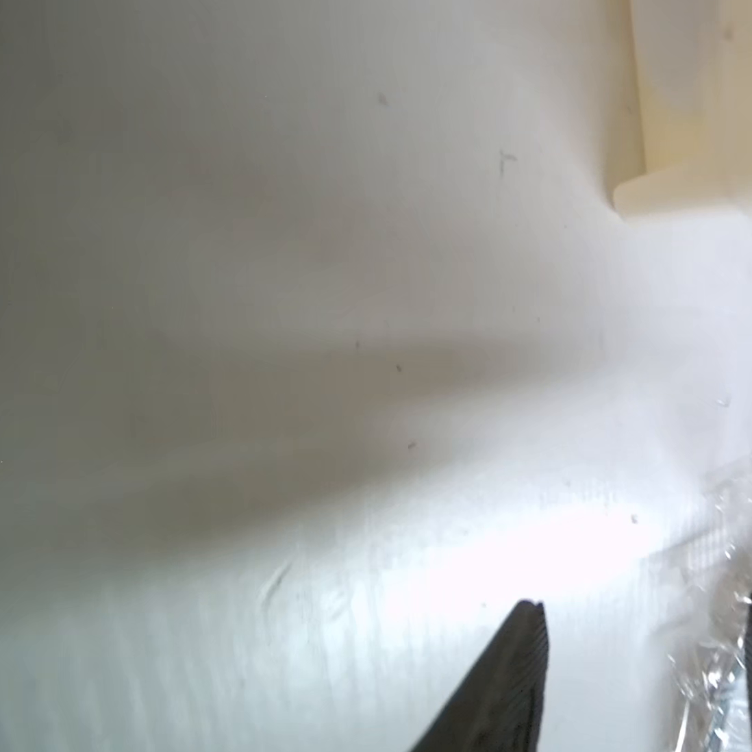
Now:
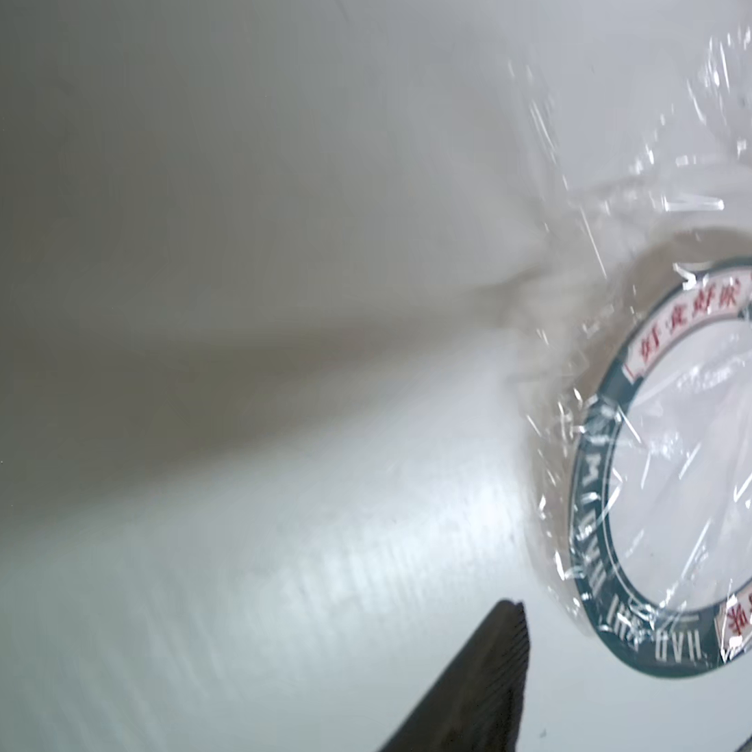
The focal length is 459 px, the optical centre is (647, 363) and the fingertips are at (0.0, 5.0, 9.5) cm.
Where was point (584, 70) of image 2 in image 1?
out of view
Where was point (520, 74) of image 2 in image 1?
[713, 371]
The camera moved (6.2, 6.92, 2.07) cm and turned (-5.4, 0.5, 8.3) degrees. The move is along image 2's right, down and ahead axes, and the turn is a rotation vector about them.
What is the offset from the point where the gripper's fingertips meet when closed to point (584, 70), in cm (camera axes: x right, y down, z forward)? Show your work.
Match in image 1: out of view, so can't triangulate
Depth by eye ~ 15.6 cm
Right of the camera ~ -2.2 cm
Down from the camera ~ -9.3 cm
Offset = (right, down, depth) - fingertips = (-2.2, -9.3, 15.6) - (0.0, 5.0, 9.5) = (-2.2, -14.3, 6.1) cm
Is that point where the fingertips would close? no
